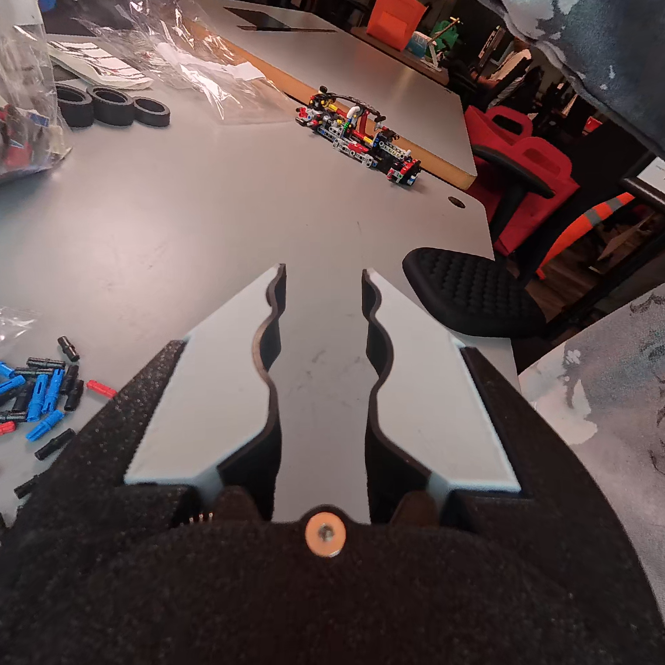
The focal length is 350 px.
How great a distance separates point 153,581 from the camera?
0.049 metres

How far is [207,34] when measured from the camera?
0.574m

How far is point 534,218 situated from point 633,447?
3.236ft

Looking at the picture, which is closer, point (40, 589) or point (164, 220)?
point (40, 589)

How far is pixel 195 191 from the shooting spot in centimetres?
34.0

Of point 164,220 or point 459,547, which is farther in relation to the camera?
point 164,220

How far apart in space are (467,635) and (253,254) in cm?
30.3

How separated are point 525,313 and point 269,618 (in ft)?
1.413

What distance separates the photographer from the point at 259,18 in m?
0.893

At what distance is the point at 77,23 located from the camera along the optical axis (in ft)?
1.465

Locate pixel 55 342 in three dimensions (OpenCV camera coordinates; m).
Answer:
(-0.156, 0.004, 0.198)

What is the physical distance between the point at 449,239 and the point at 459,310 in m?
0.194

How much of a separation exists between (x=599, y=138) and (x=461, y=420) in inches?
57.72

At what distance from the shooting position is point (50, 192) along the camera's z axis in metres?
0.265

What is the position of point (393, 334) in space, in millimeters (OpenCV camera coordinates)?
(17, 0, 99)

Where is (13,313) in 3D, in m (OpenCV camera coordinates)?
(-0.177, -0.012, 0.192)

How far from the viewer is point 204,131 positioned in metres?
0.427

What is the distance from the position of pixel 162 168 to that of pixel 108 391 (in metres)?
0.254

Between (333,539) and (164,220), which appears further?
(164,220)

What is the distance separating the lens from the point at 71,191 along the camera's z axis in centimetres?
27.4

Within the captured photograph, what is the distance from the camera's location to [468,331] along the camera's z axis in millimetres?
363
